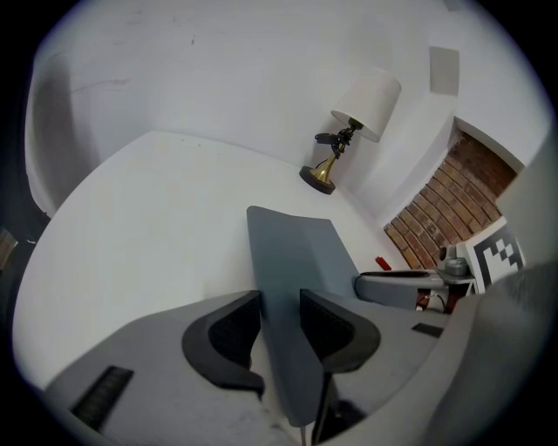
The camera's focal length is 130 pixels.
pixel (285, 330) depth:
11 centimetres
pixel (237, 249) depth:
14 centimetres
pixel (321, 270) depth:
16 centimetres
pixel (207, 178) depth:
20 centimetres
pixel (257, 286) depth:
12 centimetres
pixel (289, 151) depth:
43 centimetres
